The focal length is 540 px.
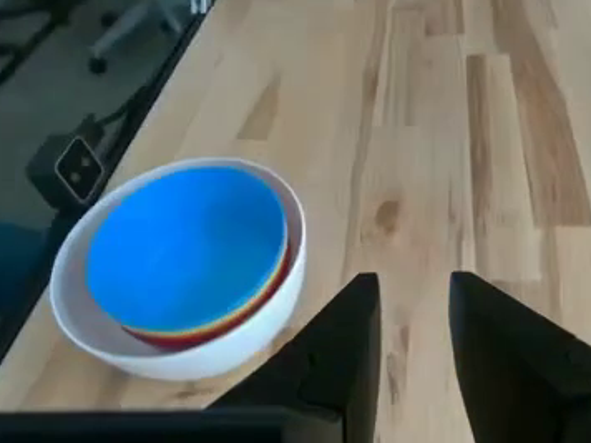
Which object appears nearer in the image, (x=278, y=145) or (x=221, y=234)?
(x=221, y=234)

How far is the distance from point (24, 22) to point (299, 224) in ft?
10.62

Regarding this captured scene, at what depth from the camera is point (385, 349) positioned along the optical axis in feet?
1.13

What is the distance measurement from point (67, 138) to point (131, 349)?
21.7cm

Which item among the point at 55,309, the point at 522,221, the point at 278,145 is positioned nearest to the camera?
the point at 55,309

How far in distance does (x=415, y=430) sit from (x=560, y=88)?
0.35 metres

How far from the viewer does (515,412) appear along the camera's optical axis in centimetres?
7.0

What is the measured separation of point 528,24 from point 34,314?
54.4cm

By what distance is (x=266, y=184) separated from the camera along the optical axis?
361 mm

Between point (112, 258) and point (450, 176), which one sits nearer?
point (112, 258)

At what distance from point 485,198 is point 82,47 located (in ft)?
8.96

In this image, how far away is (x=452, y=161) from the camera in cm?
44.3

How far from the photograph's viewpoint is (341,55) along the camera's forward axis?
1.901 feet

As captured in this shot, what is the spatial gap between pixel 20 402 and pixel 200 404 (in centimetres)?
11.9

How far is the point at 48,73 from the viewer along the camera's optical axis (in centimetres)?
261.6

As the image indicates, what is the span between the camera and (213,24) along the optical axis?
2.208 feet

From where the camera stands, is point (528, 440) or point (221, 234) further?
point (221, 234)

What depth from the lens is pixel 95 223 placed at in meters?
0.39

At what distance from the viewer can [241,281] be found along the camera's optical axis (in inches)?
14.25

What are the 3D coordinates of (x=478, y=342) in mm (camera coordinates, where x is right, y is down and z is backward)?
(29, 19, -83)

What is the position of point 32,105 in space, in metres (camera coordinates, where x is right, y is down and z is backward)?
(-1.106, -0.498, -2.459)

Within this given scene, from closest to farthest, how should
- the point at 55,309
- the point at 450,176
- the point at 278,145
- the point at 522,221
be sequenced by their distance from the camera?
1. the point at 55,309
2. the point at 522,221
3. the point at 450,176
4. the point at 278,145

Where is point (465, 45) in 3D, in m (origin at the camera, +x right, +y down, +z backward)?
(0.181, -0.187, -0.553)
